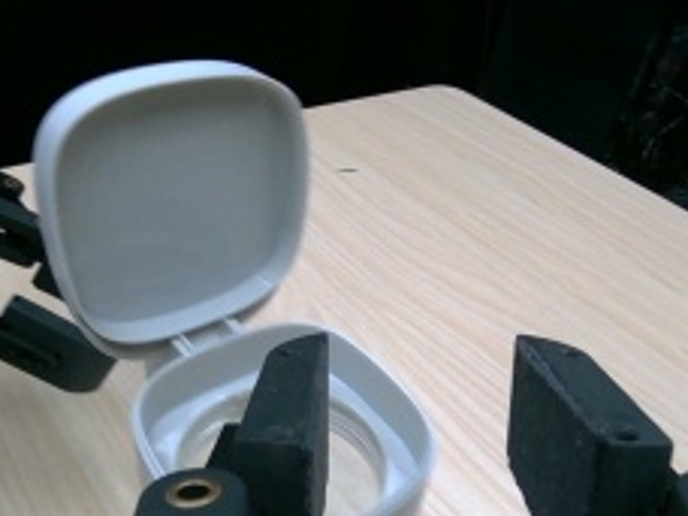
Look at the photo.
From the image, the width of the lid is estimated at 7.5 centimetres.
